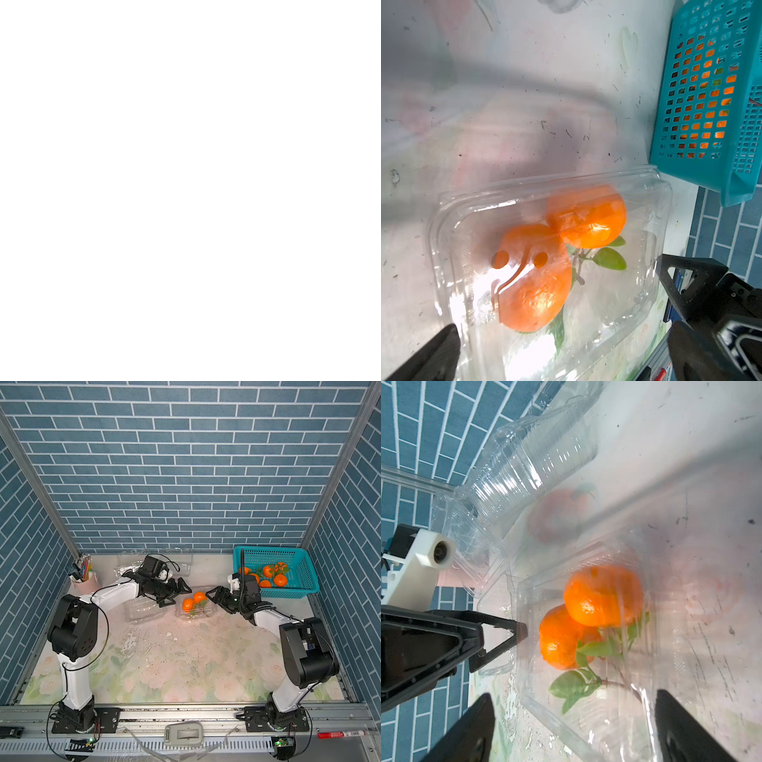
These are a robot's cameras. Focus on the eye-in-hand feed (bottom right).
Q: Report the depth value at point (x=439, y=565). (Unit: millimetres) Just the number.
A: 192
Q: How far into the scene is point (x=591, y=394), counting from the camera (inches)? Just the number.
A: 11.0
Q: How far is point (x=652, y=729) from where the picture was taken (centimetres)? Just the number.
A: 17.5
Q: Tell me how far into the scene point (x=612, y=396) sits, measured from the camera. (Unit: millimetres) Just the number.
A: 252
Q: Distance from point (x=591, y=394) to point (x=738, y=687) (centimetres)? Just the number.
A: 32.5
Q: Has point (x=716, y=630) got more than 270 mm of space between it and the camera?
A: nope
